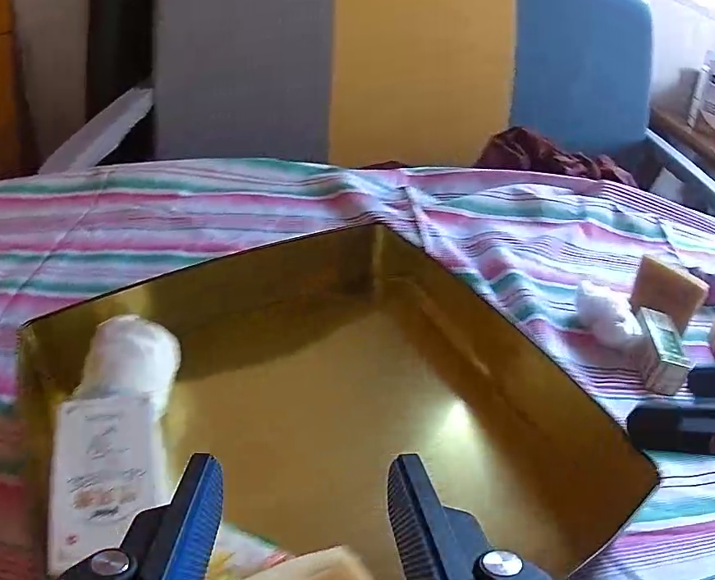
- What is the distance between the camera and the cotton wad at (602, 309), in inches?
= 14.4
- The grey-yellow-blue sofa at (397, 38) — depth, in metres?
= 0.937
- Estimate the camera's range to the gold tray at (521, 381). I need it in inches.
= 11.7
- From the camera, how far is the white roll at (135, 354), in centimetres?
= 26.7
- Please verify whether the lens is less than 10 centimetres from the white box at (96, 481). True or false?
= False.
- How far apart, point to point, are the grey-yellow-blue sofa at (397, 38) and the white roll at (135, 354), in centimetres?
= 89.2
